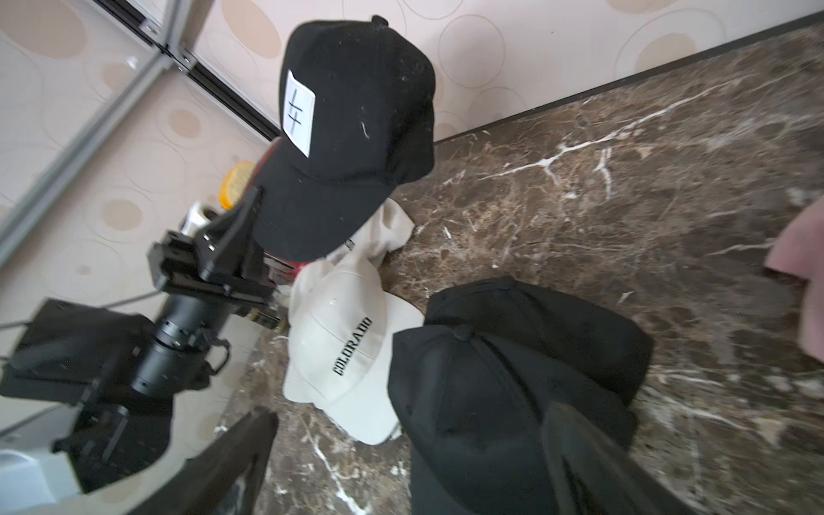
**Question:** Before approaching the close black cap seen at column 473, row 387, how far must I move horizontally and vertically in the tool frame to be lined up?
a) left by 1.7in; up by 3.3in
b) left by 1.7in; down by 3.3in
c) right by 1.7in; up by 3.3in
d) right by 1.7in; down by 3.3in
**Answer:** d)

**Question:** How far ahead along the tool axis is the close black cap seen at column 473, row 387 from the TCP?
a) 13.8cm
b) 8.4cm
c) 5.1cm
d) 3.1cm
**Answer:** b)

